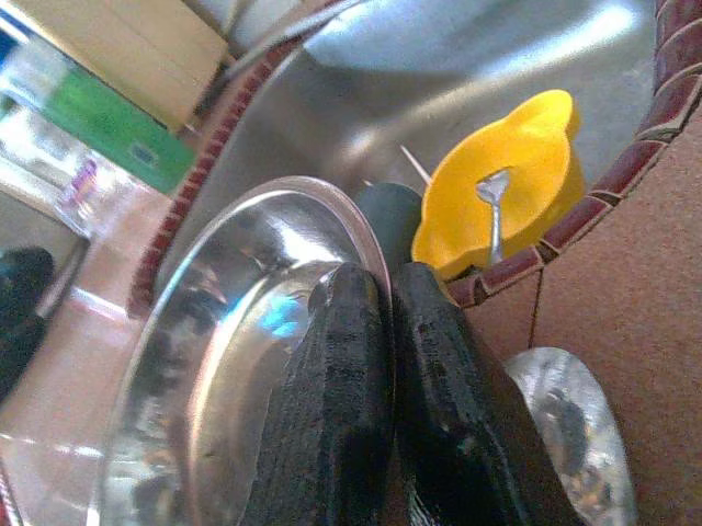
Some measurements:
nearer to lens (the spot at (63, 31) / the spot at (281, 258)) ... the spot at (281, 258)
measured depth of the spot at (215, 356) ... 0.20 metres
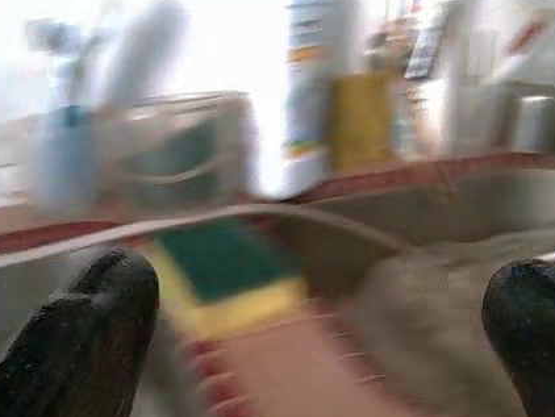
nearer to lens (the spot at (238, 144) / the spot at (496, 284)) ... the spot at (496, 284)
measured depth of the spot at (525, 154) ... 0.61 metres
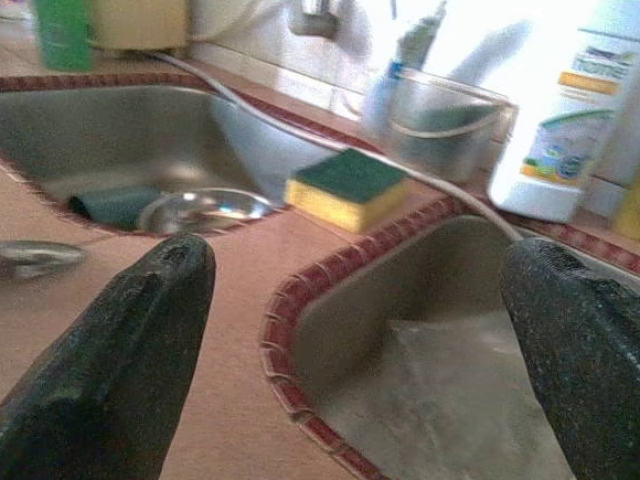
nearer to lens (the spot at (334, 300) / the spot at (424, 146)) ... the spot at (334, 300)
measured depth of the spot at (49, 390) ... 0.06 metres
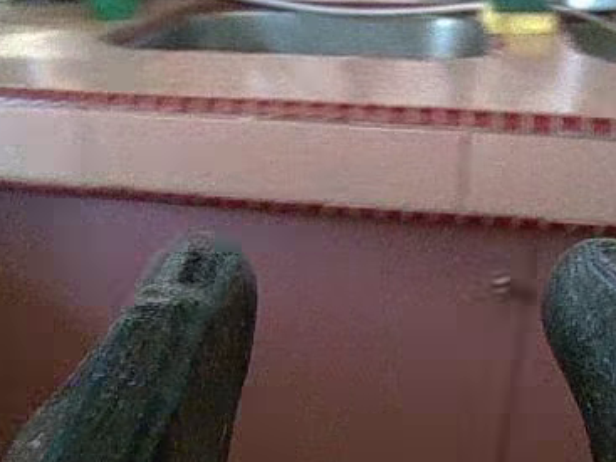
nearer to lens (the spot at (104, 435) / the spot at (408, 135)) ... the spot at (104, 435)
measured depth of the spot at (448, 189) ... 0.47 metres
